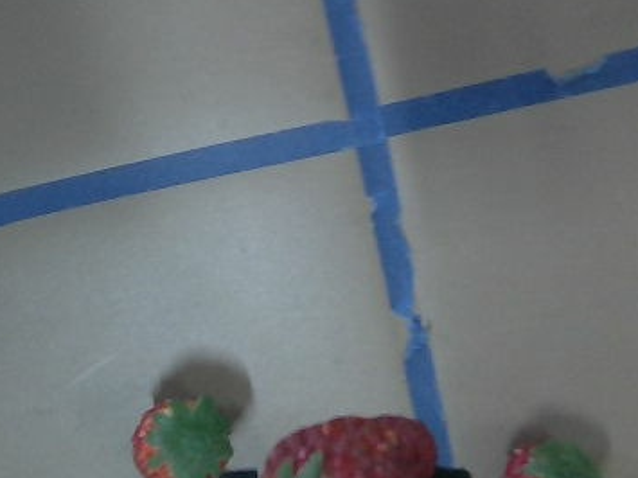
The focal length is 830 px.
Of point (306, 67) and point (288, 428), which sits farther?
point (288, 428)

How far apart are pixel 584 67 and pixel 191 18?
0.114 metres

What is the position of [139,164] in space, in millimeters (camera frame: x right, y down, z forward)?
(-55, -23, 254)

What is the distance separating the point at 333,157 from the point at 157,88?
56 mm

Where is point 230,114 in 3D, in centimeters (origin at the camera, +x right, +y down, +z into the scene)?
(-2.6, -3.7, 24.8)

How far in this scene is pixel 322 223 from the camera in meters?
0.259

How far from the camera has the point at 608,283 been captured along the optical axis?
26.3 centimetres

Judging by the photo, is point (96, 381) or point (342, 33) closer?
point (342, 33)

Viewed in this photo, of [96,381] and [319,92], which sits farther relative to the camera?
[96,381]

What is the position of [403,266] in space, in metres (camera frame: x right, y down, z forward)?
(0.026, 0.009, 0.263)

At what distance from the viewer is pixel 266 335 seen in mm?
271

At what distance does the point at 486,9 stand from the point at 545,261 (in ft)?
0.259

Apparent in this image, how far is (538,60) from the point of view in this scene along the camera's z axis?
9.51 inches

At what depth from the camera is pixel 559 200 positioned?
25.5cm

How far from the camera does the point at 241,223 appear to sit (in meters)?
0.259

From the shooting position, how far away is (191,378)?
0.277 meters

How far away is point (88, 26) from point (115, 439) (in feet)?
0.455

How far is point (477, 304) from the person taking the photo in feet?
0.874

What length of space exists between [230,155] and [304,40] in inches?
1.61

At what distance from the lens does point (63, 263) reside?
0.868 ft

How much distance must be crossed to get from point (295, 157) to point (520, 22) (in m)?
0.075
